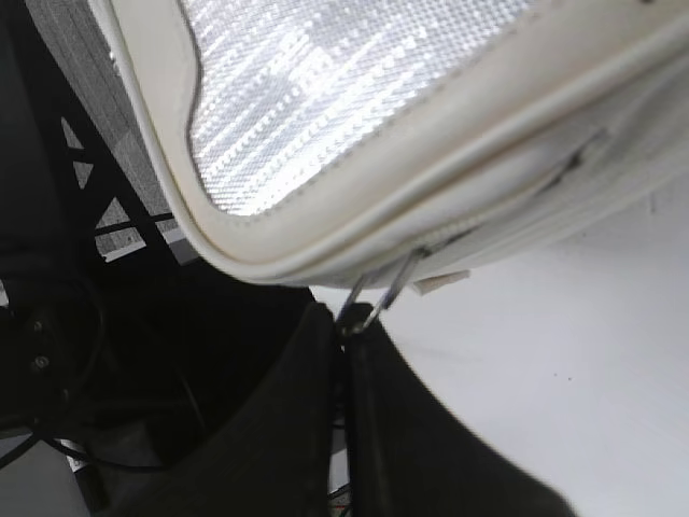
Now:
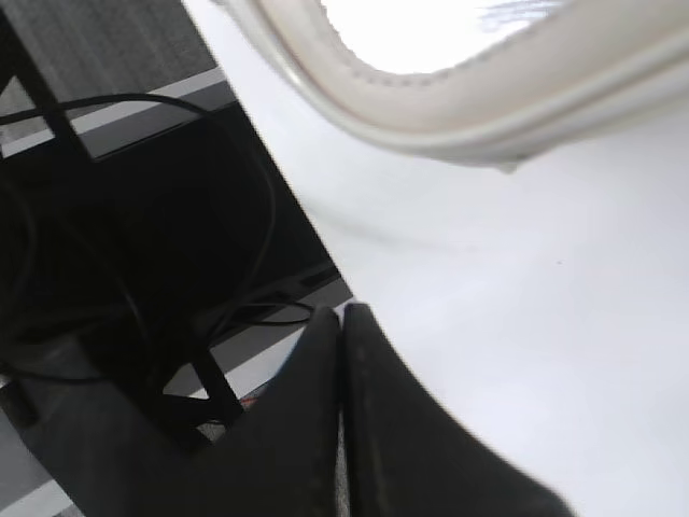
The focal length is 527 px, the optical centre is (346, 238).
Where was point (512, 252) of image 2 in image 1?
[497, 350]
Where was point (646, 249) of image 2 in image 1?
[629, 349]
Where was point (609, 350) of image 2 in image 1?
[606, 461]
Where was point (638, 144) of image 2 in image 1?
[606, 241]
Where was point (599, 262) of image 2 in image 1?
[583, 362]
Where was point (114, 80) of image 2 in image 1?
hidden
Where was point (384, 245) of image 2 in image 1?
hidden
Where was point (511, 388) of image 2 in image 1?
hidden
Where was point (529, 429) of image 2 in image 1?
out of view
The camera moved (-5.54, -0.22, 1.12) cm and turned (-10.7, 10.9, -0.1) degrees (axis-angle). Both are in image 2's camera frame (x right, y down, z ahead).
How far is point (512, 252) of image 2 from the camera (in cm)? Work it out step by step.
In image 1: (497, 350)
Lens distortion: small
With the camera's turn undone = (497, 350) rotated by (10.7, -10.9, 0.1) degrees = (391, 248)
Disparity in x = 391 - 512 = -121 px
Pixels from centre = 391 - 346 = 45 px
Depth = (focal length · move right - pixels from centre · move ahead) / disparity = (527 · (-5.54) - 45 · 1.12) / (-121) = (-2919.58 - 50.4) / (-121) = -2969.98 / (-121) = 24.5 cm
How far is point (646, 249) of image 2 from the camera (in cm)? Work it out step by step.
In image 1: (629, 349)
Lens distortion: small
With the camera's turn undone = (629, 349) rotated by (10.7, -10.9, 0.1) degrees = (506, 245)
Disparity in x = 506 - 646 = -140 px
Pixels from centre = 506 - 346 = 160 px
Depth = (focal length · move right - pixels from centre · move ahead) / disparity = (527 · (-5.54) - 160 · 1.12) / (-140) = (-2919.58 - 179.2) / (-140) = -3098.78 / (-140) = 22.1 cm
